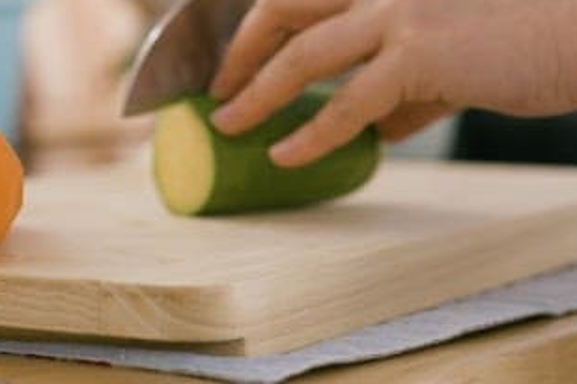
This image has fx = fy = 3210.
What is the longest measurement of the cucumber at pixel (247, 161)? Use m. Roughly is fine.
roughly 0.1 metres
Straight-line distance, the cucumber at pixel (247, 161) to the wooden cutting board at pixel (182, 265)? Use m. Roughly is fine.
roughly 0.2 metres
